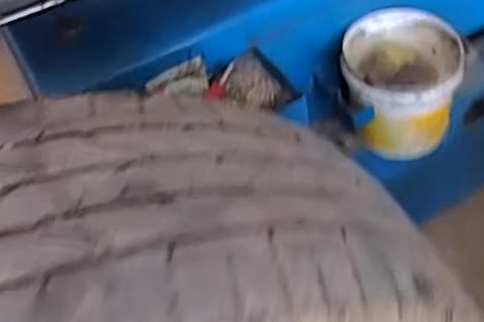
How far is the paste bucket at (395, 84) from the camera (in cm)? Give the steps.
Opposite edges: (401, 8), (401, 160)
Physical size ≈ 16.7 cm
Apparent size = 160 − 8 = 152 px
Focal length ≈ 680 px
Depth = focal length × physical size ÷ apparent size = 680 × 16.7 ÷ 152 = 74.7 cm
